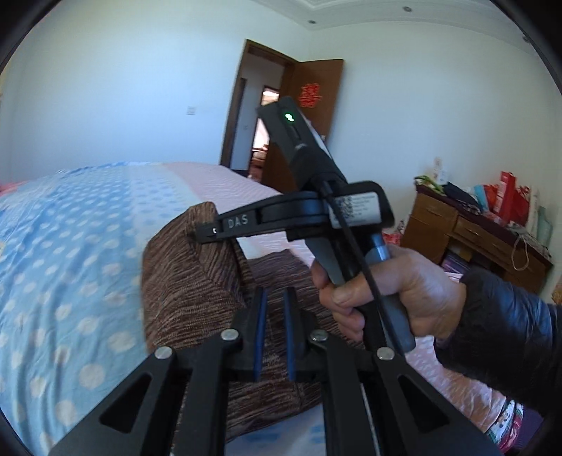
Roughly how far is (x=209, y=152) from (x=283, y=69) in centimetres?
174.1

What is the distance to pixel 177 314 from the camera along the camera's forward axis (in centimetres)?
14.6

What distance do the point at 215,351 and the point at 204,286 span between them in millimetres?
112

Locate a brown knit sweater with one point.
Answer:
(190, 288)

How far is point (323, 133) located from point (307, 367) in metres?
2.462

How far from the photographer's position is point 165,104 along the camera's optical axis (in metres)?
1.601

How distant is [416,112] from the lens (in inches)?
54.58

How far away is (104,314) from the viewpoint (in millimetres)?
193

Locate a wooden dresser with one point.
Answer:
(474, 232)

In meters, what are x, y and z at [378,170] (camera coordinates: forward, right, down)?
(1.843, 1.008, -0.672)

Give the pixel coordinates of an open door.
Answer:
(309,116)

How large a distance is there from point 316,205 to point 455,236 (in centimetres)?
140.3

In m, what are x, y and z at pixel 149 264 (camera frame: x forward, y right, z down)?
(0.205, -0.137, 0.027)

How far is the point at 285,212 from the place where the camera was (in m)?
0.115

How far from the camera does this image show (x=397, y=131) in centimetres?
159.2

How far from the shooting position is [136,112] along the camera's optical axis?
4.764ft

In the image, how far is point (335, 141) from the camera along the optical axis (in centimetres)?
213.9

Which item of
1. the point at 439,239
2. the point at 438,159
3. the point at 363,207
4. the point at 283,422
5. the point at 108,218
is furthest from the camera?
the point at 438,159

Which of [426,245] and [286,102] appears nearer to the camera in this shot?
[286,102]

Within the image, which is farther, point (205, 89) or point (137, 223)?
point (205, 89)
